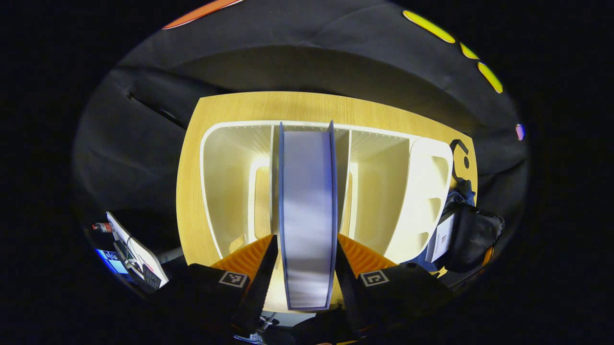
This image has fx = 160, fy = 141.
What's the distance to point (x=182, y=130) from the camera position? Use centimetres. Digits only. 47.6
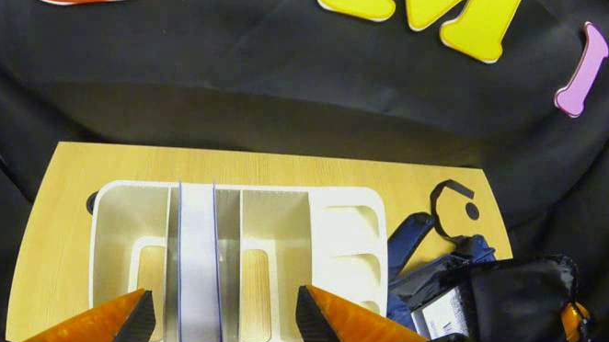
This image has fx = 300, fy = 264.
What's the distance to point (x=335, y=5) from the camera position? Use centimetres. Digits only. 31.3
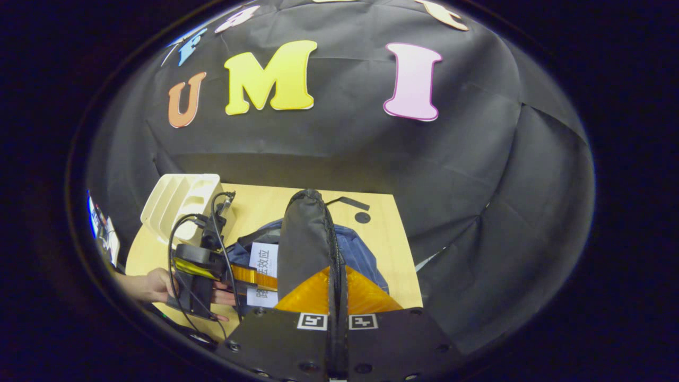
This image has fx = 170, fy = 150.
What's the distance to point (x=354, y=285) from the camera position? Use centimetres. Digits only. 10.8
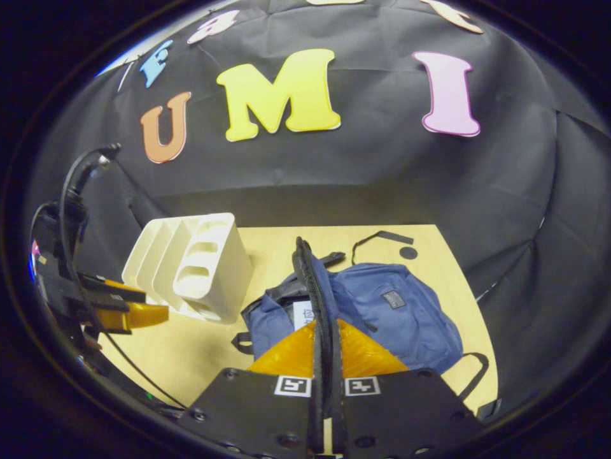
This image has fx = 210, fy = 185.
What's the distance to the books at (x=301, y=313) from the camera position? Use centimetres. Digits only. 41.4
